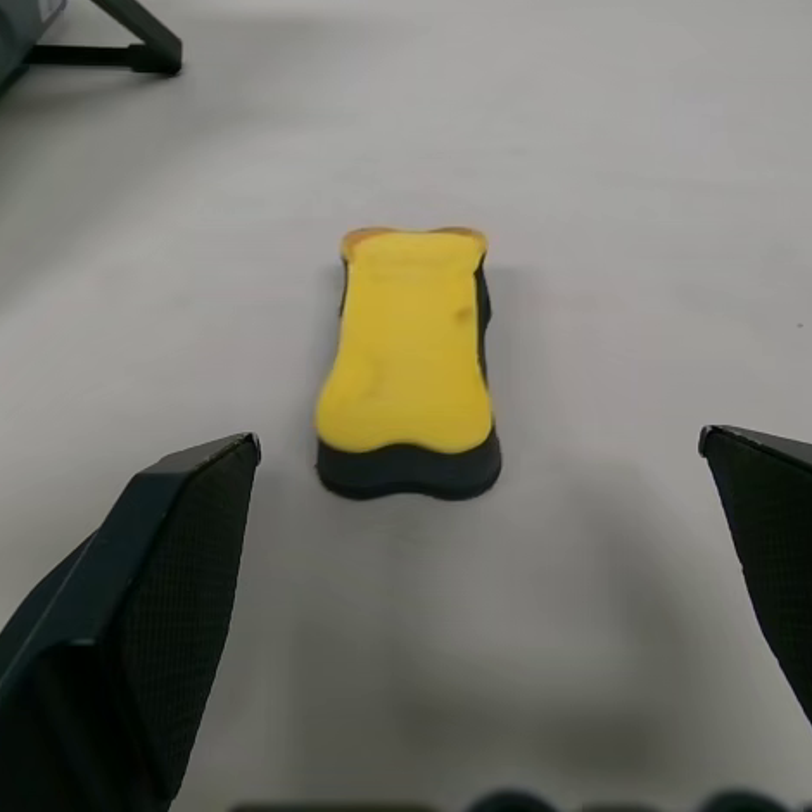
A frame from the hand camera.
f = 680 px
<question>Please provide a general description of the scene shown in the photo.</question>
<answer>A yellow and black object resembling a whiteboard eraser lies on a plain, pale surface. Two dark gripper fingers extend into view from the left and right sides. Part of a dark object with a leg-like support is visible in the upper left corner.</answer>
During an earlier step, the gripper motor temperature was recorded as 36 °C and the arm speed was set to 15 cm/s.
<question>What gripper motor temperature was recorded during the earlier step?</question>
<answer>The recorded gripper motor temperature was 36 °C.</answer>
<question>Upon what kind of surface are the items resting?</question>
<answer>A plain, light grey surface</answer>
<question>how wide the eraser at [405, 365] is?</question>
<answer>3.0 cm</answer>
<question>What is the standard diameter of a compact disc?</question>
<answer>12 centimetres</answer>
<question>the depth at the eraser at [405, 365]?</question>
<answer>13.7 cm</answer>
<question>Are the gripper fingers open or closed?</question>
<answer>The gripper fingers are open.</answer>
